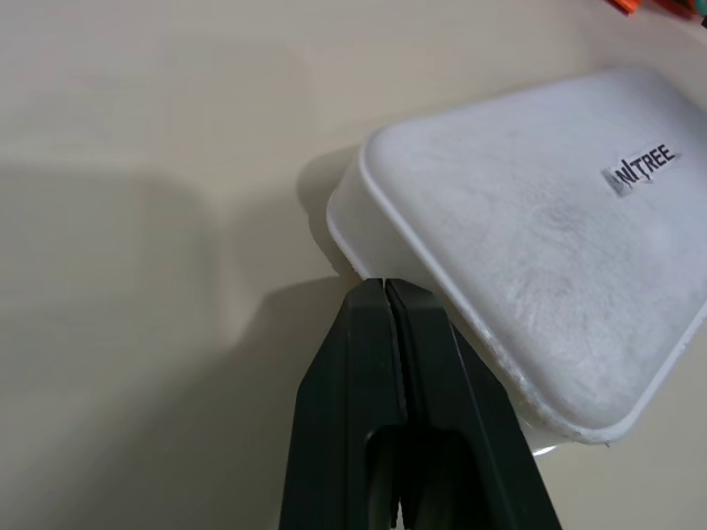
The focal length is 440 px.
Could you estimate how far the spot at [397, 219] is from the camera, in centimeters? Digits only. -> 9.4
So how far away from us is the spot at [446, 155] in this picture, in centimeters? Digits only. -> 10.6
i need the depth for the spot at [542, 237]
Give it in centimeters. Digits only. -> 10.3
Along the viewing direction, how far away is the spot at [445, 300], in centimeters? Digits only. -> 9.0
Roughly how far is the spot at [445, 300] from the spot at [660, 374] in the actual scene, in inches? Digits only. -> 2.0
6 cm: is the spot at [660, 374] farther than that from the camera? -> Yes.
